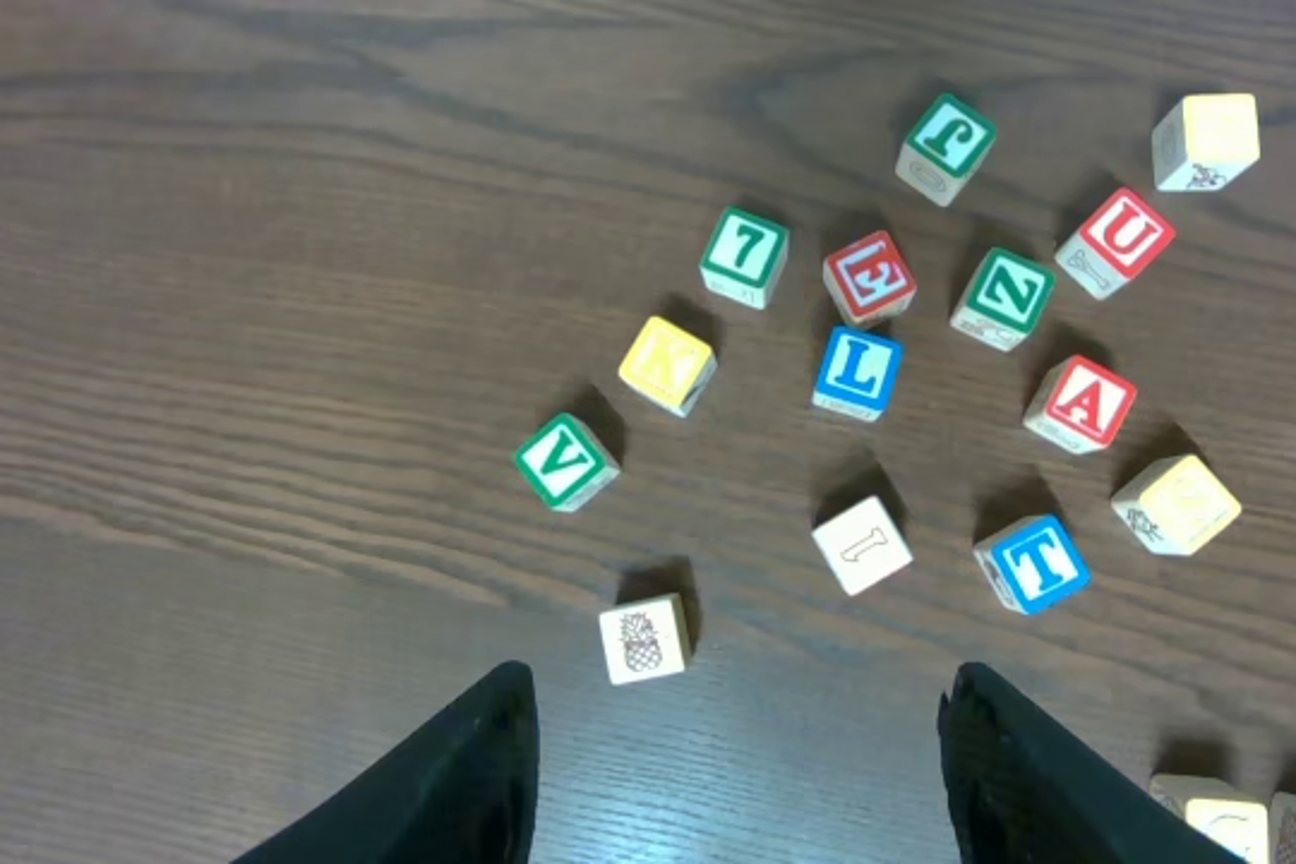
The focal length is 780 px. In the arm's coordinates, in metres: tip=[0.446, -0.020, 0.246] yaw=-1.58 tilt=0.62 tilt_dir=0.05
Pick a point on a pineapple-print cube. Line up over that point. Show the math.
Pineapple-print cube: pixel (644, 627)
Going straight down, the gripper lands at: (750, 601)
Offset right in the picture ≈ -0.043 m
Offset up in the picture ≈ -0.009 m
Picture right, in the arm's axes = (cos(yaw), sin(yaw)) = (cos(-1.58), sin(-1.58)) = (-0.009, -1.000)
Picture up, in the arm's axes = (-sin(yaw), cos(yaw)) = (1.000, -0.009)
Move = offset right × picture right + offset up × picture up = -0.043 × (-0.009, -1.000) + (-0.009) × (1.000, -0.009) = (-0.009, 0.043) m
New position = tip + move = (0.446, -0.020) + (-0.009, 0.043) = (0.437, 0.023) m
Distance to move = √((-0.009)² + 0.043²) = 0.044 m
Lined up before moving (within 0.02 m)? 0.044 ≥ 0.02, so no
